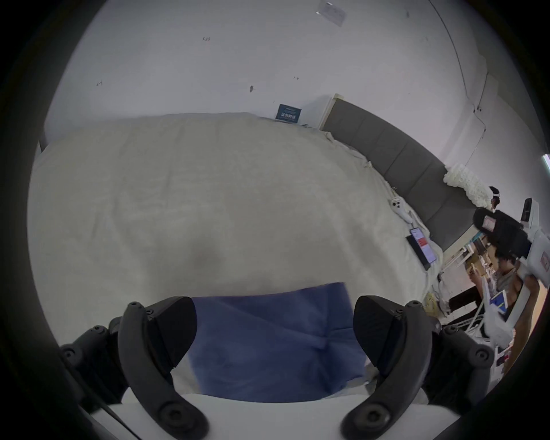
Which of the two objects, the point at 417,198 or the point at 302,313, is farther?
the point at 417,198

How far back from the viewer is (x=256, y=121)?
0.78 m

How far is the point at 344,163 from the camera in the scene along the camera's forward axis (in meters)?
0.67

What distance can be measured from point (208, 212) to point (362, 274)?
0.34 m

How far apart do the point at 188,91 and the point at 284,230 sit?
3.174ft

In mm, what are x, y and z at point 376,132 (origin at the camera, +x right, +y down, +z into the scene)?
(559, -484, 697)

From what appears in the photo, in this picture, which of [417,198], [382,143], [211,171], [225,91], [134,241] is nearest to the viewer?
[134,241]

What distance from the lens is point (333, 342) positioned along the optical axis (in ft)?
0.62

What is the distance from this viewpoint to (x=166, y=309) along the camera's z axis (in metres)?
0.06

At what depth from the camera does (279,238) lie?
30.7 cm

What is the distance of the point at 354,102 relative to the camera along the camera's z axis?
1045 millimetres

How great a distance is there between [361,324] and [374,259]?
339mm

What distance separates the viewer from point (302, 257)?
0.29 metres

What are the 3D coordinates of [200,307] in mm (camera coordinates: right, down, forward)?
(-100, 117, 182)

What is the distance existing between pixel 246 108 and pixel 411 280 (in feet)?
3.90

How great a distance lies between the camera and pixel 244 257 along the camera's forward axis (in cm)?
25.9

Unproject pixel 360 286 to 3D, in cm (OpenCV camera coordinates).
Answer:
(17.5, 13.7, 28.8)

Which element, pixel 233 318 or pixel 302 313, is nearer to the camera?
pixel 233 318

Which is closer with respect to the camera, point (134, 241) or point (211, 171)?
point (134, 241)

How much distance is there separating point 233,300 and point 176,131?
0.62 meters

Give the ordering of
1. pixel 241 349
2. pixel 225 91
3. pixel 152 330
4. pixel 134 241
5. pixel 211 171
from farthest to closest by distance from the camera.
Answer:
pixel 225 91, pixel 211 171, pixel 134 241, pixel 241 349, pixel 152 330

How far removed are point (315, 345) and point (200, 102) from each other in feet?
3.77

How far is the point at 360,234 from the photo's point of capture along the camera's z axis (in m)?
0.40
